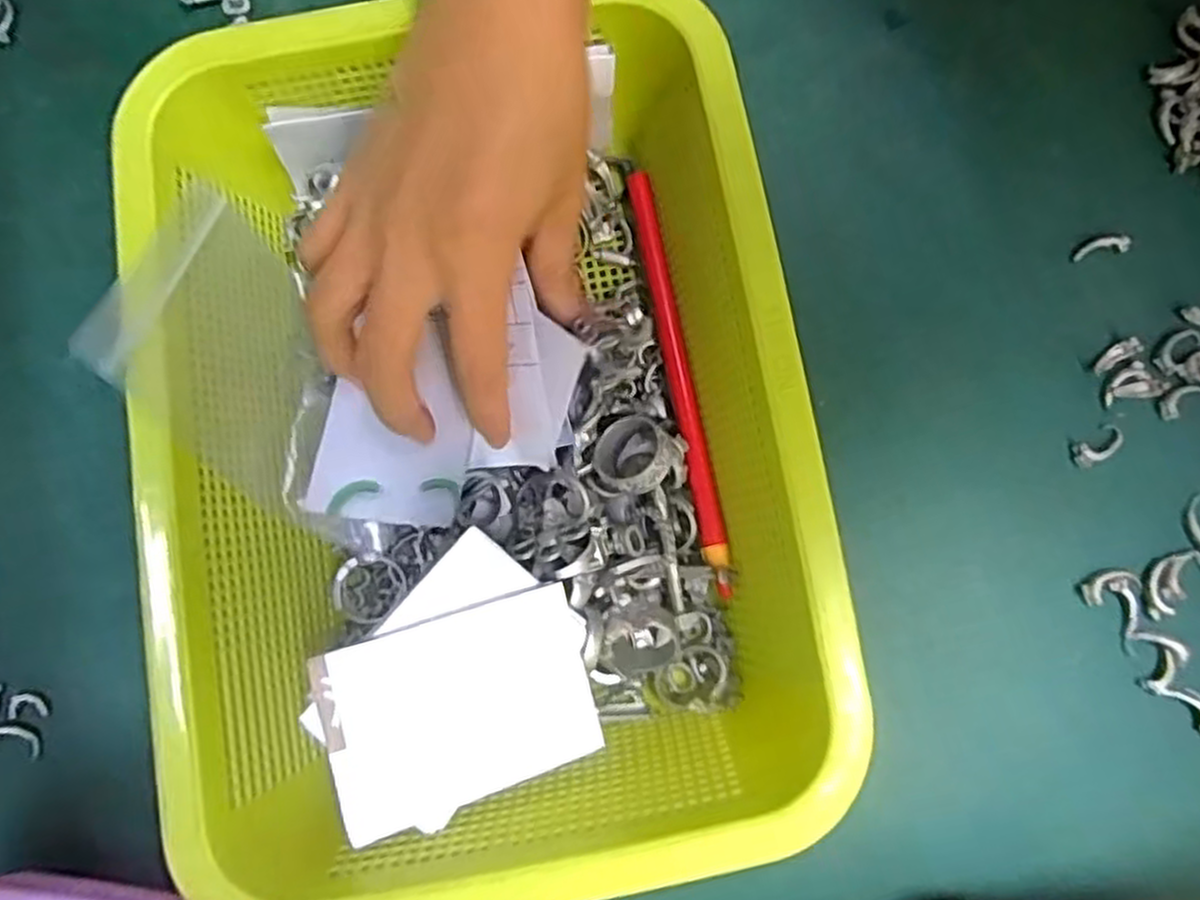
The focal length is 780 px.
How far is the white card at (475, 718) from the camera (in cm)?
23.8
